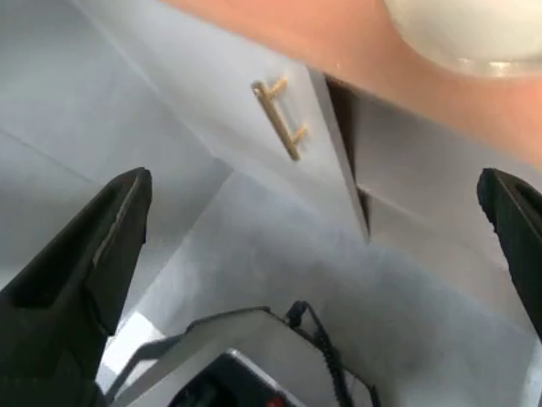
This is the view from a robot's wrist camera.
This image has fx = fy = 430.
The shallower bowl seen at (521,0) and pixel (127,341) are 1108 mm apart.
The camera is separated from pixel (273,194) by 1107 mm.
In this image, the depth of the shallower bowl seen at (521,0) is roughly 261 mm.
From the viewpoint of this photo, pixel (522,108) is 240 mm away.
Measured point to point, pixel (273,194) and pixel (354,325) are 373 mm apart.
Looking at pixel (533,13) and pixel (269,235), what sits nearer the lens is pixel (533,13).
Pixel (40,13) has a depth from the camera of 580 mm.
As far as I can tell, pixel (354,325) is 961 mm from the camera.
